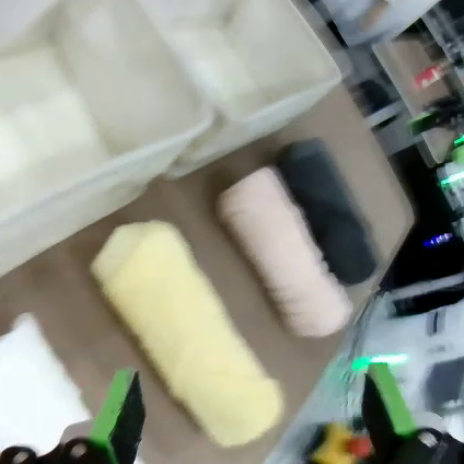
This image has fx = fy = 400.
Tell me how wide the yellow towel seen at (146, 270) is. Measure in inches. Approx. 3.1 in.
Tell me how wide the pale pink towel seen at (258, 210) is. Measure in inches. Approx. 2.9 in.
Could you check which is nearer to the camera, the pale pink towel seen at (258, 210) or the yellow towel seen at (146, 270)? The yellow towel.
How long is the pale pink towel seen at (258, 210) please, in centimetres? Approx. 20.9 cm.
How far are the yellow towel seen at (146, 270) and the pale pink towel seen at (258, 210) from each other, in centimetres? Approx. 16.4 cm.
